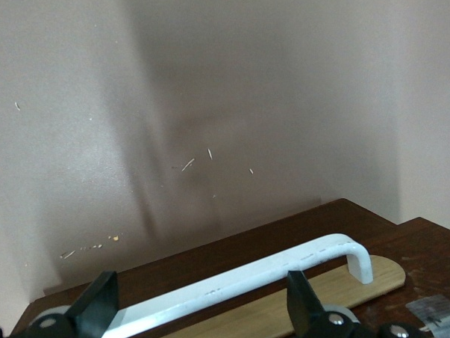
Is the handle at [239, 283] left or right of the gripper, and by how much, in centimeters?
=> right by 2.1
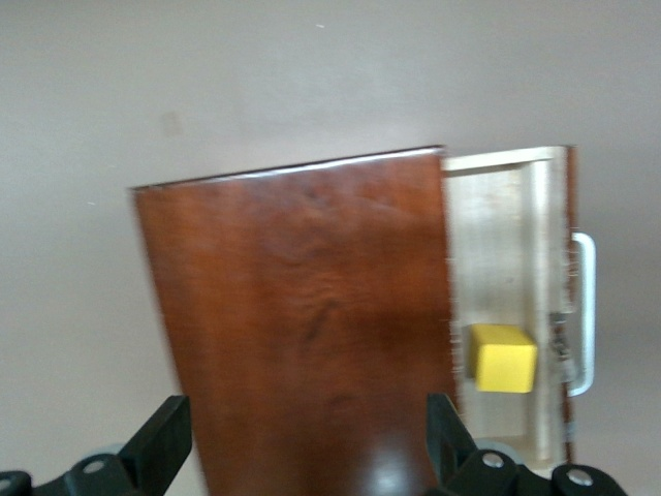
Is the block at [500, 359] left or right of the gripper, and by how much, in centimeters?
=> right by 16.9
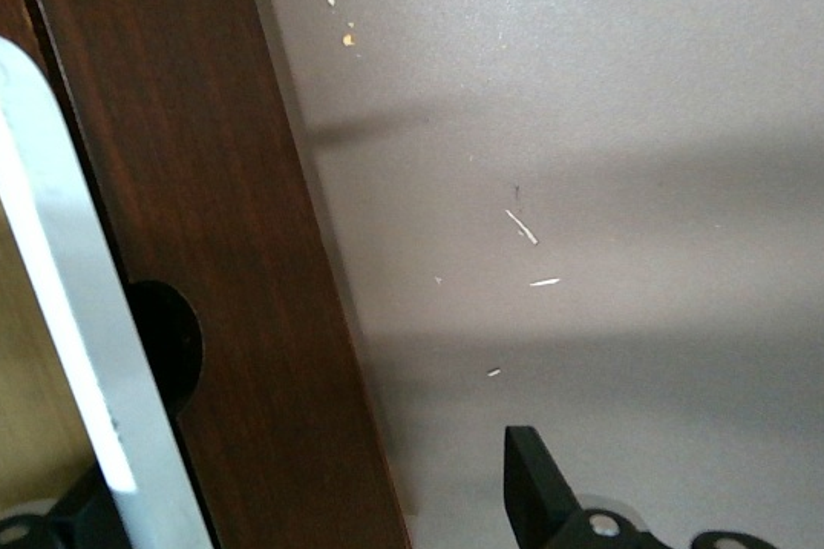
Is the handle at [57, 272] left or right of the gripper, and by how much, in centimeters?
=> left by 4.6
